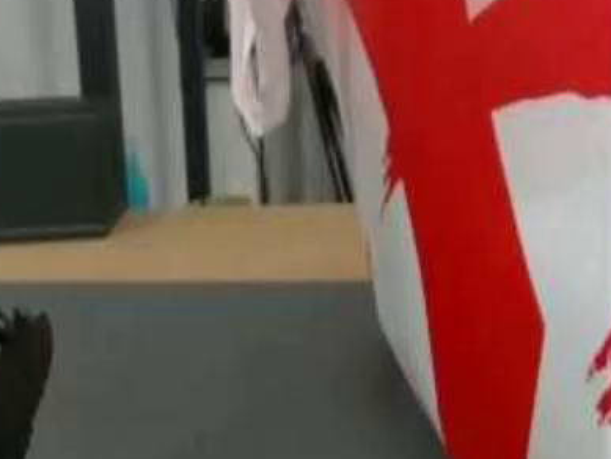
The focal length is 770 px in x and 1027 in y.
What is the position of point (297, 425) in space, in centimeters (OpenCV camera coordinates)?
(-0.3, 7.4, 37.7)

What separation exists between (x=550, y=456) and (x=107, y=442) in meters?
0.236

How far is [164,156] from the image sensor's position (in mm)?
1557

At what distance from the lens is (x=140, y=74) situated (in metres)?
1.430

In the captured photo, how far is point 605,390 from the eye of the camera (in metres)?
0.193

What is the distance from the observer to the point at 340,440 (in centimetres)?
36.2

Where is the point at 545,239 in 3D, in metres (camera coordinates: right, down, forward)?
(0.064, 0.002, 0.202)

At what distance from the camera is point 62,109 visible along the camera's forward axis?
723 mm

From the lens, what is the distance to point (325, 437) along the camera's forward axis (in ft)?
1.201

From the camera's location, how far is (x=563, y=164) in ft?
0.641

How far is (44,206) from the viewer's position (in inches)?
28.63

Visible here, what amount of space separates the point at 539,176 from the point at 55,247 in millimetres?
588

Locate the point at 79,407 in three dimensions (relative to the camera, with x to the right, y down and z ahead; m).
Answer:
(-0.121, 0.072, 0.405)

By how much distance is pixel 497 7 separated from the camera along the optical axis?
0.674 feet

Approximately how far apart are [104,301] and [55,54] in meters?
0.602

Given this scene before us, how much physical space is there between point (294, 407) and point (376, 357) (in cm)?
7.2
